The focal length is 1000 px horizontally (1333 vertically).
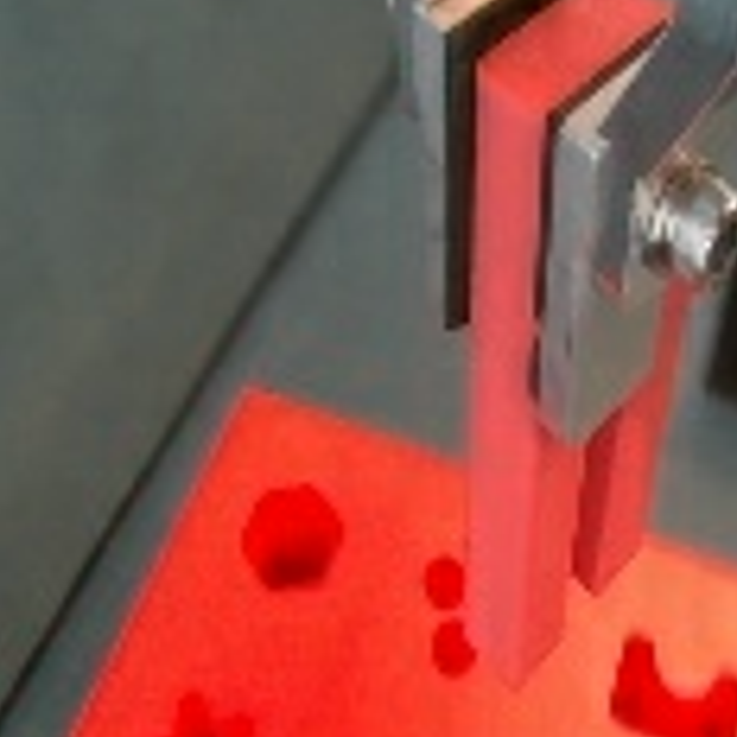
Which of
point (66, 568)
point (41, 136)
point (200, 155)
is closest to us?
point (66, 568)

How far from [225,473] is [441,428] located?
110mm

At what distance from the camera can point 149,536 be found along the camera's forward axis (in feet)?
1.396

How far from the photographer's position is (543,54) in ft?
0.427

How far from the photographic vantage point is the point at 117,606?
0.409 meters

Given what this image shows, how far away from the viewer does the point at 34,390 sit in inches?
16.27

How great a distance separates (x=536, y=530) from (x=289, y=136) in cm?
37.3

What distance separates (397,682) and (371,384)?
155 mm

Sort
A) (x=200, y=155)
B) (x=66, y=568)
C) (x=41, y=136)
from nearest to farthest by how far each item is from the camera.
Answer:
(x=66, y=568) → (x=41, y=136) → (x=200, y=155)

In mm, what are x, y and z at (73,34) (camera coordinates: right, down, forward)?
(-124, -105, 452)

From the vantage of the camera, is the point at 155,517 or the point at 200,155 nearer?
the point at 155,517

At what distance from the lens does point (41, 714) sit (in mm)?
385

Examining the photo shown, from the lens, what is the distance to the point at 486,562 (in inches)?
6.95

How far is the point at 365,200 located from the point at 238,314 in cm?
8.9

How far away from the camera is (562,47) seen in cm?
13.0

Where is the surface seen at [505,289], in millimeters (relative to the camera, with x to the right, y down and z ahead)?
(19, -8, 140)

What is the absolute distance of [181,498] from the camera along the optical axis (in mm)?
435

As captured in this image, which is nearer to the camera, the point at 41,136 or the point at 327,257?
the point at 41,136

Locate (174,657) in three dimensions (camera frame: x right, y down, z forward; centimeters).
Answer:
(-6.5, 7.4, 33.8)

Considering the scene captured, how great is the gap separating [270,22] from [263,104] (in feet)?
0.112

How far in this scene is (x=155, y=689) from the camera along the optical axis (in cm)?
33.2

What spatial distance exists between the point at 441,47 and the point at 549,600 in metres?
0.084

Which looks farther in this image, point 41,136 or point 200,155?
point 200,155
